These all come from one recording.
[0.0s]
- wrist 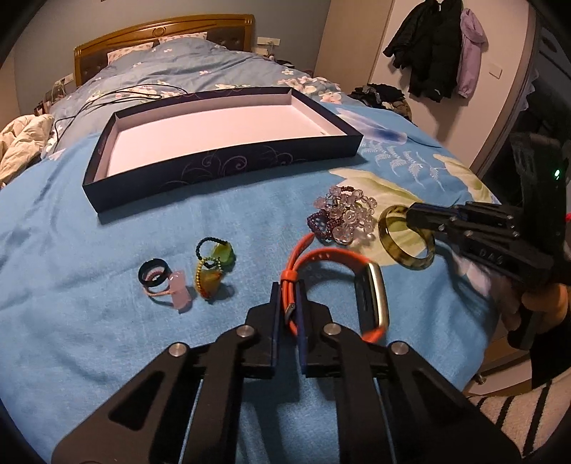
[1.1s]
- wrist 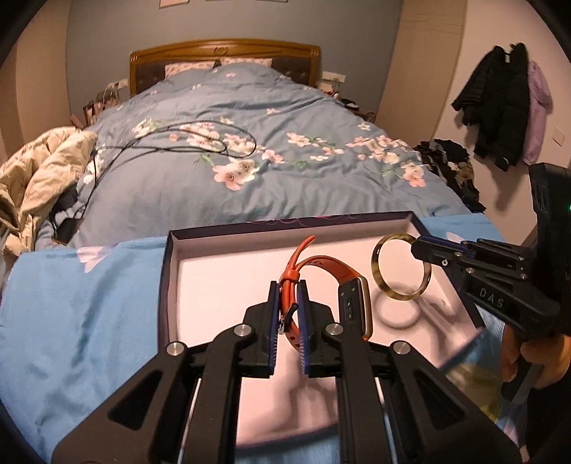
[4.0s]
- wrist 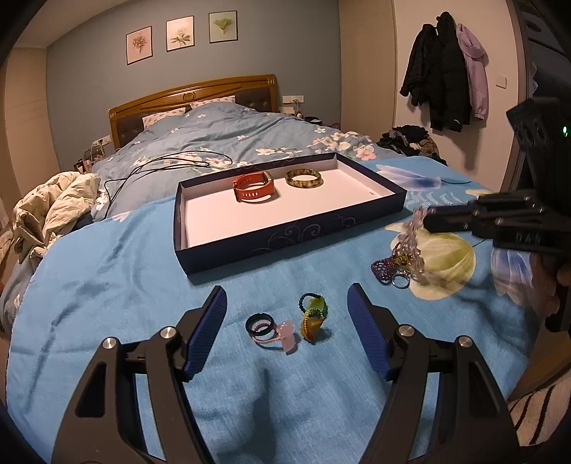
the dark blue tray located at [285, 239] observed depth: 22.8 cm
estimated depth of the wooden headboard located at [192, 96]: 174.2 cm
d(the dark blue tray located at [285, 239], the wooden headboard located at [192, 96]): 222.4 cm
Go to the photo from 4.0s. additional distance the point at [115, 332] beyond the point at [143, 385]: 3.2 cm
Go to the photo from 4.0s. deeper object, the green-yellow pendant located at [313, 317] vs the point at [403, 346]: the green-yellow pendant located at [313, 317]
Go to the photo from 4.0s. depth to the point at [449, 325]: 13.9 cm
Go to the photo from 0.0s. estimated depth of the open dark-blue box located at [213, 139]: 23.2 cm
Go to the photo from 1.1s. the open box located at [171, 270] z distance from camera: 17.8 cm
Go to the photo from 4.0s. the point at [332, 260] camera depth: 21.7 cm
